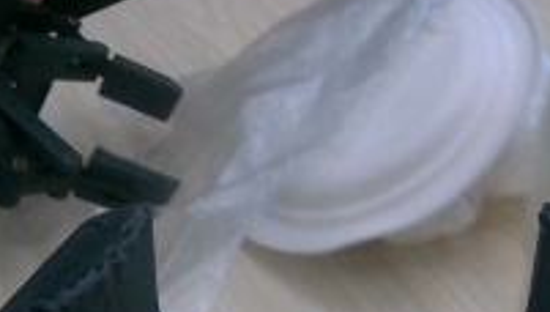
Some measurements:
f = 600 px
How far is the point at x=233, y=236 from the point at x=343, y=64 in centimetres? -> 9.5 centimetres
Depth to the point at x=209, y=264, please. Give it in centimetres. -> 28.0 centimetres
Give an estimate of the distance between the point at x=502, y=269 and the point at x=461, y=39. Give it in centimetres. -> 10.1 centimetres
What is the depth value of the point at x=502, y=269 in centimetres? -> 25.7 centimetres
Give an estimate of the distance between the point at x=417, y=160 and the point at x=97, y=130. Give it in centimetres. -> 20.5 centimetres
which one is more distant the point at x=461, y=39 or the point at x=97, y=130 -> the point at x=97, y=130
